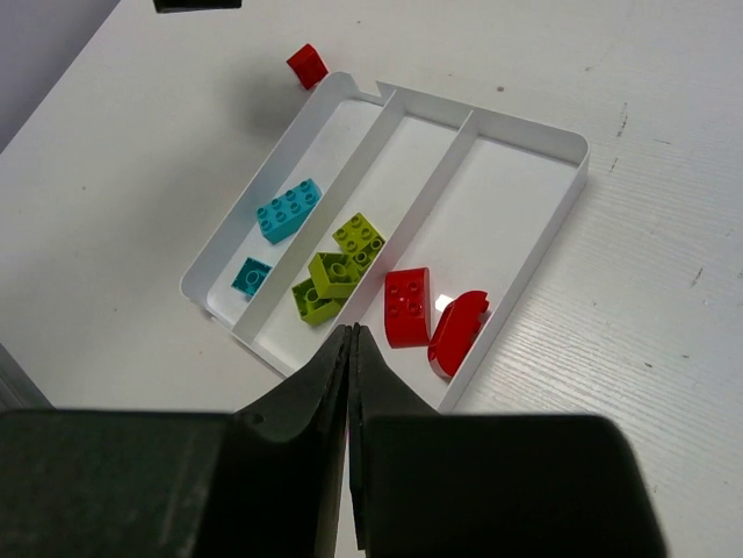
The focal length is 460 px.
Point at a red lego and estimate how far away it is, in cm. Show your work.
Position in the image: (406, 285)
Opposite edges: (406, 270), (406, 345)
Span in the image = 345 - 270 = 75 px
True span ≈ 5.9 cm
Depth = focal length * true span / span in the image = 460 * 5.9 / 75 = 36.2 cm
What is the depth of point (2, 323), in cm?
54.7
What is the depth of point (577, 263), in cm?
32.9
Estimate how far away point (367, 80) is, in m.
0.477
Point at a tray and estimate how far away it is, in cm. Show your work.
Position in the image: (468, 188)
Opposite edges: (310, 356), (459, 102)
Span in the image = sqrt((459 - 310)^2 + (356 - 102)^2) = 294 px
True span ≈ 24.8 cm
Depth = focal length * true span / span in the image = 460 * 24.8 / 294 = 38.8 cm
